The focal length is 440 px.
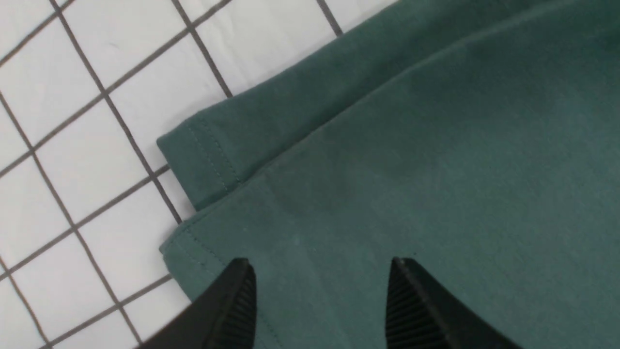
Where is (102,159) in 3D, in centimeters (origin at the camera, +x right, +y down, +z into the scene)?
(-8.9, -0.9, 18.7)

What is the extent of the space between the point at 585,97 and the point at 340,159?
0.252 feet

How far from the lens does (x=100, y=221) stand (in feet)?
0.629

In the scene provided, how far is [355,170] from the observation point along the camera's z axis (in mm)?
153

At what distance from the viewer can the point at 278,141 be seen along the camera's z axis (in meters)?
0.165

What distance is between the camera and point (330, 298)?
16.6 cm

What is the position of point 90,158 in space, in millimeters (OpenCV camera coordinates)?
(-95, -9, 189)

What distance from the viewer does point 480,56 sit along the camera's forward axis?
137 mm

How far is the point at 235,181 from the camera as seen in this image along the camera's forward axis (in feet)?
0.560

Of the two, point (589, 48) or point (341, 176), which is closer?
point (589, 48)

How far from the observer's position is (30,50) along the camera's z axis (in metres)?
0.190

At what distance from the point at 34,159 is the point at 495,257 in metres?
0.195

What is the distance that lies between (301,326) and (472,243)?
7.2 centimetres

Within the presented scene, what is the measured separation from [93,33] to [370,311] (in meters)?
0.157

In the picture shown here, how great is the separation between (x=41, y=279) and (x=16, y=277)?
1.6 centimetres

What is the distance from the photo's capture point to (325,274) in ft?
0.542

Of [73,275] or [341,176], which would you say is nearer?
[341,176]

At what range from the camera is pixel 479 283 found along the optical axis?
14.6cm

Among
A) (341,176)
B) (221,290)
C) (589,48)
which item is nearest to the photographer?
(221,290)

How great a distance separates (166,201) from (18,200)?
79mm

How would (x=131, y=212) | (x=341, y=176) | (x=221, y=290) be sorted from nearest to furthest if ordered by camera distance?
1. (x=221, y=290)
2. (x=341, y=176)
3. (x=131, y=212)

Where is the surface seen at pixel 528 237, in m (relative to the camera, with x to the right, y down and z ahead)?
(0.069, 0.018, 0.140)

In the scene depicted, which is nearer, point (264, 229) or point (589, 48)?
point (589, 48)
